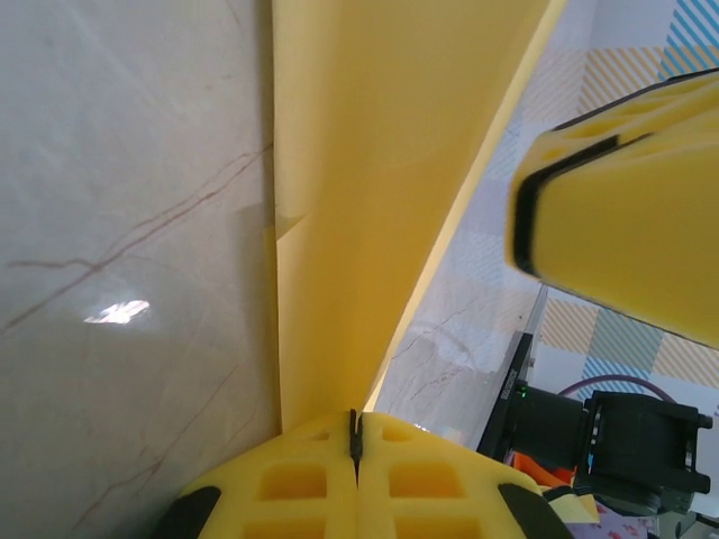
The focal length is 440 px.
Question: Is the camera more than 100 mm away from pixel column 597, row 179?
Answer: No

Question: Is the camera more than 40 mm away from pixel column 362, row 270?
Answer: Yes

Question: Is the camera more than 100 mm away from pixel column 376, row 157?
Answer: No

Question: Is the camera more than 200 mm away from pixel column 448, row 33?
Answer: No

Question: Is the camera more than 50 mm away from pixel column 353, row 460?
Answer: Yes

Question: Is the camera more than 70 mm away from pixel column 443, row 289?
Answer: Yes

